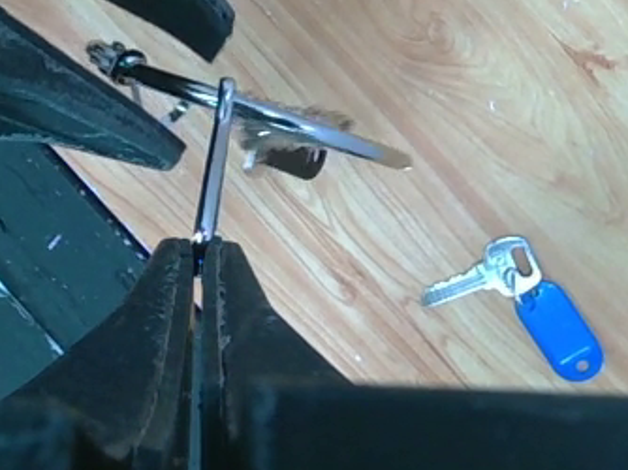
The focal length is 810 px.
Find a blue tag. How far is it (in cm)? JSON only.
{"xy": [553, 322], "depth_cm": 35.3}
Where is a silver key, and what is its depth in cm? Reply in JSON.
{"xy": [493, 275], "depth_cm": 35.8}
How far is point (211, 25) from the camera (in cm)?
16.7
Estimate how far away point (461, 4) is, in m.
0.352
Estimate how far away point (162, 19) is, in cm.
17.1
